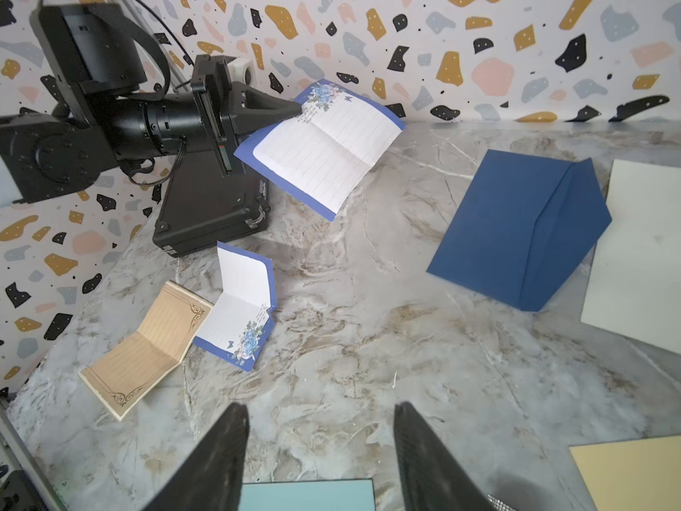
Would cropping away the left half of this picture keep the envelope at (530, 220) in view?
Yes.
Quick one, camera's view: which side of the envelope is farther from the gripper, left or right?
Right.
